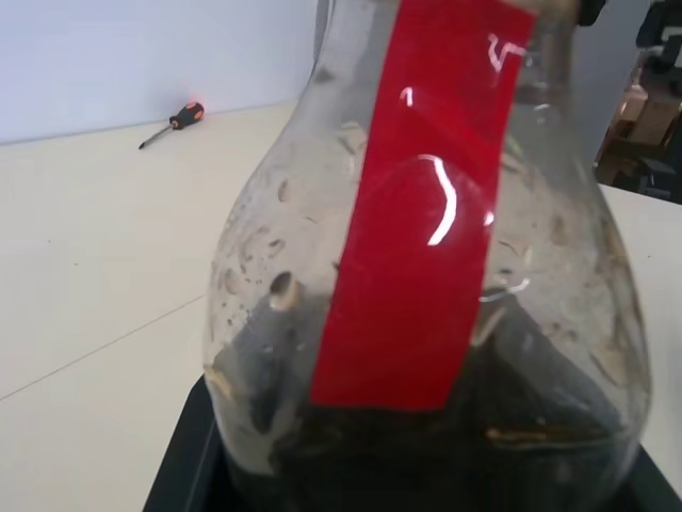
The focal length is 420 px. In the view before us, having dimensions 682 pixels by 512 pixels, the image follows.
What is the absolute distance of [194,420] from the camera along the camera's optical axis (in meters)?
0.065

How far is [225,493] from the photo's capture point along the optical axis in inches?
2.37

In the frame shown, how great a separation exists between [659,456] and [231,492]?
0.218 m

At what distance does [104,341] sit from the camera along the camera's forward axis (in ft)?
0.823

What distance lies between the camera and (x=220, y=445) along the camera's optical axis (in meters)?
0.062

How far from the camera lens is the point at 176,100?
1.992ft

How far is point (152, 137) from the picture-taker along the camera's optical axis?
564mm

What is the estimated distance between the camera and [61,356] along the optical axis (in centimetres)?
23.8

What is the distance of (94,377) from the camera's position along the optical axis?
22.8cm

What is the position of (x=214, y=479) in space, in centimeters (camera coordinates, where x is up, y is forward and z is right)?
(-3.2, 6.0, -1.8)

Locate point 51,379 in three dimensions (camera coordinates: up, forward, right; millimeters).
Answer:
(-64, 224, -156)

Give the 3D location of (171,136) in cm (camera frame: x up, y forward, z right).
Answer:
(18.0, 60.2, -24.5)

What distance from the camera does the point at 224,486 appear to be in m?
0.060
